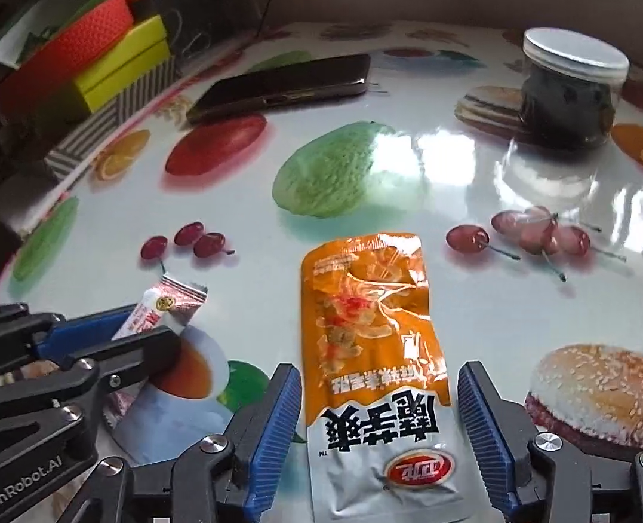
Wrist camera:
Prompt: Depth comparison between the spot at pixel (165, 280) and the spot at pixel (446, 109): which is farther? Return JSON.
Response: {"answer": "spot at pixel (446, 109)"}

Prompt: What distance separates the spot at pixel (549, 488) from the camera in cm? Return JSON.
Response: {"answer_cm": 5.4}

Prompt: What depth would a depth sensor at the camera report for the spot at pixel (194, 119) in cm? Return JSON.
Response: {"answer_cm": 30.2}

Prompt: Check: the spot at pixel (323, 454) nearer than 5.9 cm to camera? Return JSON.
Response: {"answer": false}

